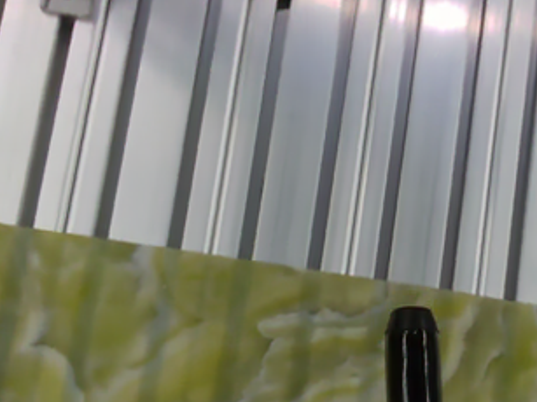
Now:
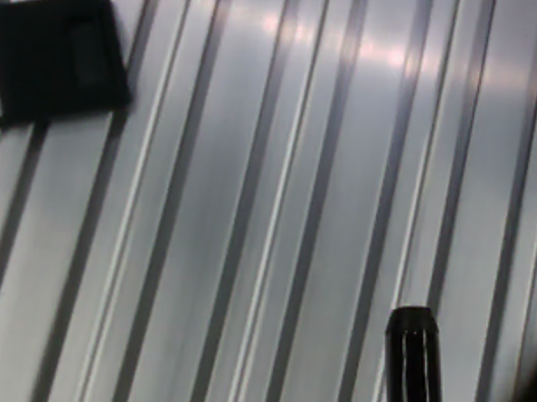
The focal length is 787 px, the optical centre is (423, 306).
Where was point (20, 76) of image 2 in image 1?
out of view
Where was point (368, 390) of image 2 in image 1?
out of view
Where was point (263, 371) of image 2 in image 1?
[506, 200]
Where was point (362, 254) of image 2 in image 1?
out of view
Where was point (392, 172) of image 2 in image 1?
out of view
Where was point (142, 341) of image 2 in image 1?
[398, 176]
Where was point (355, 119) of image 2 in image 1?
out of view
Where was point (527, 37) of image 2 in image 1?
out of view
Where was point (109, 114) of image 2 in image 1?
out of view
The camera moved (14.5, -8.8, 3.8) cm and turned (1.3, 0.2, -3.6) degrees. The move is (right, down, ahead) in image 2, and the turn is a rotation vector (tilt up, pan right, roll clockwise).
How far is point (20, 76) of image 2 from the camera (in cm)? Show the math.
Same point in image 1: out of view, so can't triangulate
Estimated depth ~ 44.5 cm
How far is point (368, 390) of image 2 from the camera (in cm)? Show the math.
Same point in image 1: out of view, so can't triangulate
Estimated depth ~ 45.9 cm
